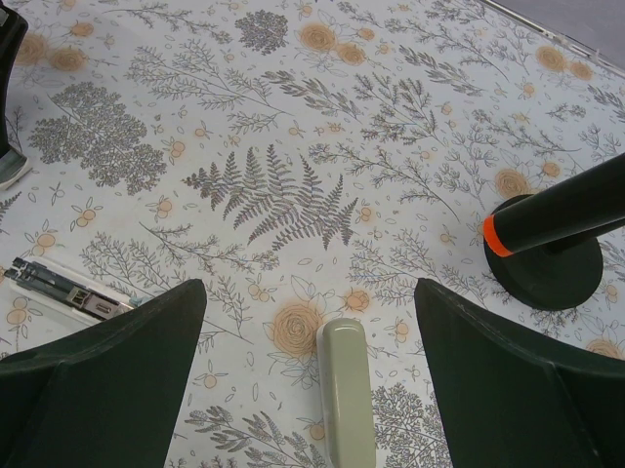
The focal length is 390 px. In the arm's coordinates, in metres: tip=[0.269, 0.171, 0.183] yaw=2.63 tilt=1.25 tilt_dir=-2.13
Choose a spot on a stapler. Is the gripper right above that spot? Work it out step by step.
Stapler: at (14, 163)
Where the gripper would land: (281, 339)
Gap right in the picture ≈ -0.221 m
Gap up in the picture ≈ 0.133 m
Picture right, in the arm's axes = (cos(yaw), sin(yaw)) = (cos(2.63), sin(2.63)) = (-0.872, 0.490)
Picture up, in the arm's axes = (-sin(yaw), cos(yaw)) = (-0.490, -0.872)
Move = gap right × picture right + gap up × picture up = -0.221 × (-0.872, 0.490) + 0.133 × (-0.490, -0.872) = (0.128, -0.224) m
Goal = tip + move = (0.269, 0.171) + (0.128, -0.224) = (0.397, -0.053) m
Distance to move = √(0.128² + (-0.224)²) = 0.258 m
Lined up (within 0.02 m)? 0.258 ≥ 0.02, so no
